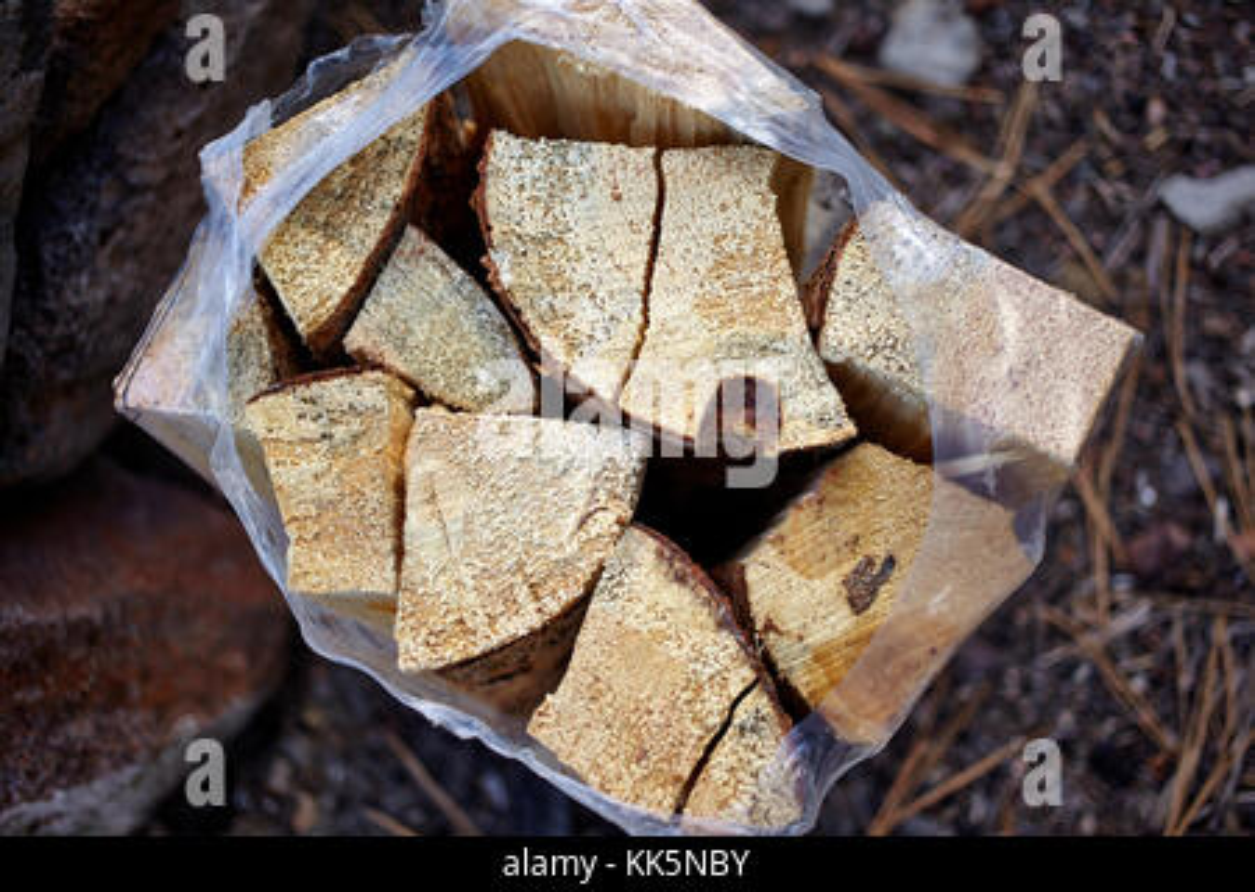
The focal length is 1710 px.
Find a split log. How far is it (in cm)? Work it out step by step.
Position in the image: (960, 347)
Edges: (815, 274), (1097, 411)
Apparent span = √((1097 - 815)² + (411 - 274)²) = 314 px
Physical span ≈ 11.1 cm
Depth = focal length × physical span / apparent span = 1710 × 11.1 / 314 = 60.4 cm
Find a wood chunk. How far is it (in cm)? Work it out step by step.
Position in the image: (612, 115)
Edges: (478, 68), (810, 193)
Apparent span = √((810 - 478)² + (193 - 68)²) = 355 px
Physical span ≈ 13.5 cm
Depth = focal length × physical span / apparent span = 1710 × 13.5 / 355 = 65.0 cm
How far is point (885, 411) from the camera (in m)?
0.63
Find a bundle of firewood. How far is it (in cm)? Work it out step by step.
Position in the image: (637, 372)
Edges: (244, 196), (997, 597)
Apparent span = √((997 - 244)² + (597 - 196)²) = 853 px
Physical span ≈ 30.1 cm
Depth = focal length × physical span / apparent span = 1710 × 30.1 / 853 = 60.3 cm
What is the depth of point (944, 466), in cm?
60.4
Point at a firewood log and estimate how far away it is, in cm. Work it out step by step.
Position in the image: (651, 684)
Edges: (648, 809), (656, 533)
Apparent span = √((656 - 648)² + (809 - 533)²) = 276 px
Physical span ≈ 9.5 cm
Depth = focal length × physical span / apparent span = 1710 × 9.5 / 276 = 58.9 cm
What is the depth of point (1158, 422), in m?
0.88
